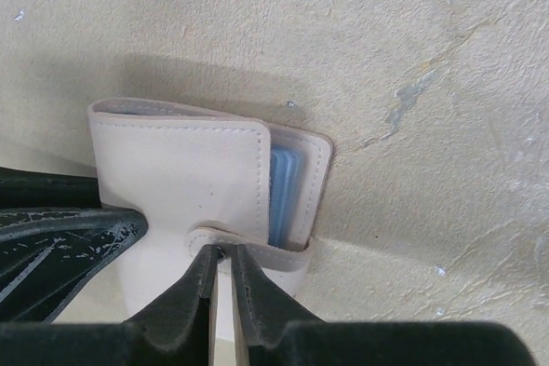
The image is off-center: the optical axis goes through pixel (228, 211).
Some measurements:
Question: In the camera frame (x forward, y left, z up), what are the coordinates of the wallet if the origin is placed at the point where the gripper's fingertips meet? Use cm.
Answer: (-1.0, 1.4, 3.4)

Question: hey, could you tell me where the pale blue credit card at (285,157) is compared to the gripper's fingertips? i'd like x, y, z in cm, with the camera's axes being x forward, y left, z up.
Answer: (-1.1, -2.1, 3.3)

